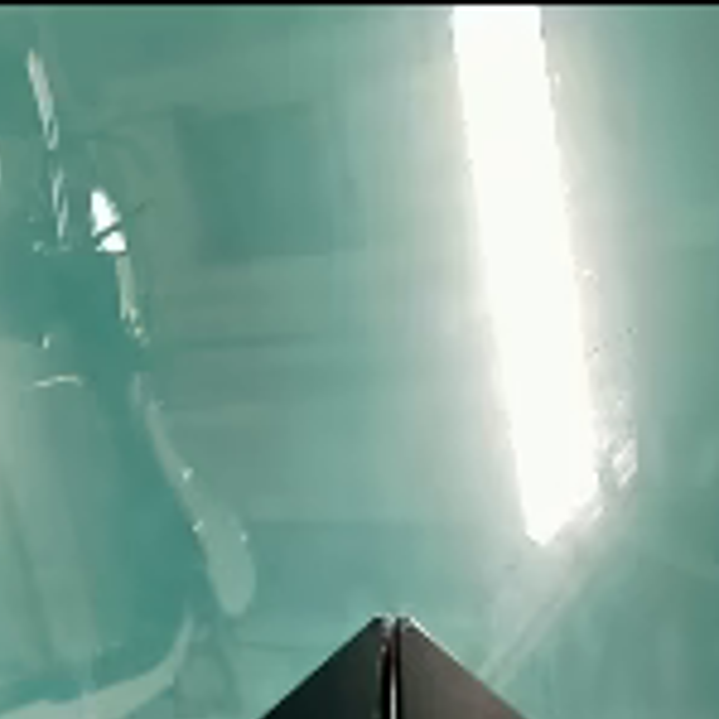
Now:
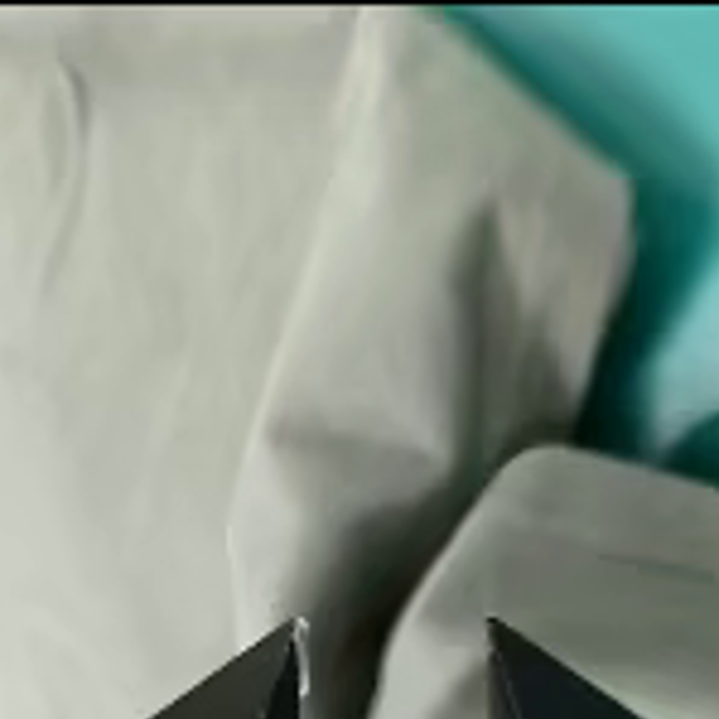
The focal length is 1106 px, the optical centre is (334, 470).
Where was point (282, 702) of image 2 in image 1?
on the gripper
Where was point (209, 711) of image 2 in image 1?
on the gripper
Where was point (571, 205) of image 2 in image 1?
out of view
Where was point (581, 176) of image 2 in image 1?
out of view
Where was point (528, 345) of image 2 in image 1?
out of view
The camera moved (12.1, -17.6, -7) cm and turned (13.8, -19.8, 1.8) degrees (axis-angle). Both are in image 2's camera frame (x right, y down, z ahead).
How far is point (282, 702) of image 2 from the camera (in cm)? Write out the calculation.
Same point in image 1: it moves with the camera, so can't triangulate
Estimated depth ≈ 14.4 cm
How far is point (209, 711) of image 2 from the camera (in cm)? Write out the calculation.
Same point in image 1: it moves with the camera, so can't triangulate
Estimated depth ≈ 13.1 cm
